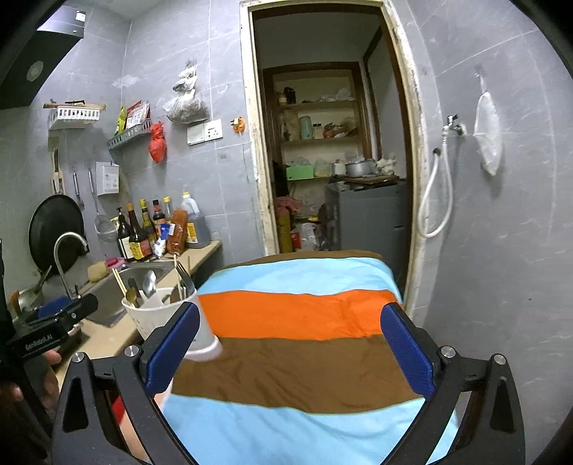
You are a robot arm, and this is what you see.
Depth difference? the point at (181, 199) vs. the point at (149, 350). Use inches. 34.8 in
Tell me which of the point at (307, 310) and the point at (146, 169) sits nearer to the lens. The point at (307, 310)
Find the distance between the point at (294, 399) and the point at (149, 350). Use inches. 10.6 in
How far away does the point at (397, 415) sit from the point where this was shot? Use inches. 7.8 in
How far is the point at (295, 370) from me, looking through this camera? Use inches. 12.3 in
